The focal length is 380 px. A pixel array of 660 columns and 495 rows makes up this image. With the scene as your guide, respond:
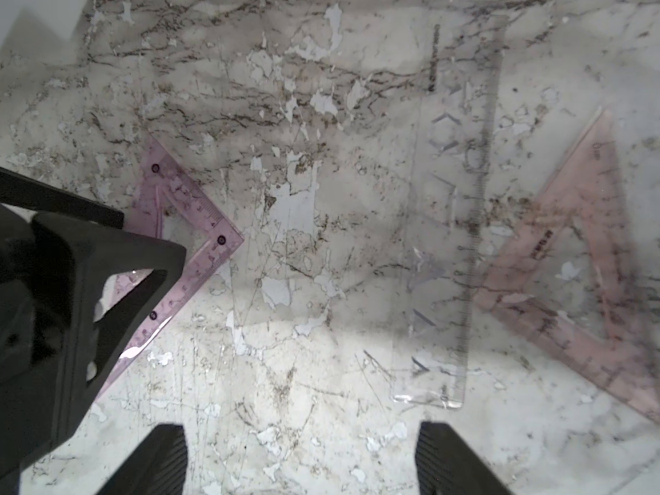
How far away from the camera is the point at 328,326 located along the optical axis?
0.175m

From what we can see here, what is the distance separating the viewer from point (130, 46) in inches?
6.96

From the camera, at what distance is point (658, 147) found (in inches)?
6.35

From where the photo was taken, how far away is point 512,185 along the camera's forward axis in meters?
0.166

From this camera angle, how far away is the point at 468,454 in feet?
0.284

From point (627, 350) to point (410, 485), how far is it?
101 mm

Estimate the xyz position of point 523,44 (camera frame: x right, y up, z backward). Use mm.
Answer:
(78, 78, -163)

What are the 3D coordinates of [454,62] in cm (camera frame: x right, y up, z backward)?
(5.1, 7.3, -16.5)

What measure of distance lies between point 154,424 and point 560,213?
0.668ft

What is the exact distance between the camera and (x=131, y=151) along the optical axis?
17.9 cm

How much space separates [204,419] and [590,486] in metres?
0.165

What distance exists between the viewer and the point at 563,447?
170 millimetres

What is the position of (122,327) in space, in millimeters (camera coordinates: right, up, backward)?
(-70, -25, -122)

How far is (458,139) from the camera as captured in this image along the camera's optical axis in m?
0.167

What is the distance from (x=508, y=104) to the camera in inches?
6.50

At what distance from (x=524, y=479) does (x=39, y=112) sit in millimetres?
278

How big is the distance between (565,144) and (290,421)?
16.1cm

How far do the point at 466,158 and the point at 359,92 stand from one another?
0.053m
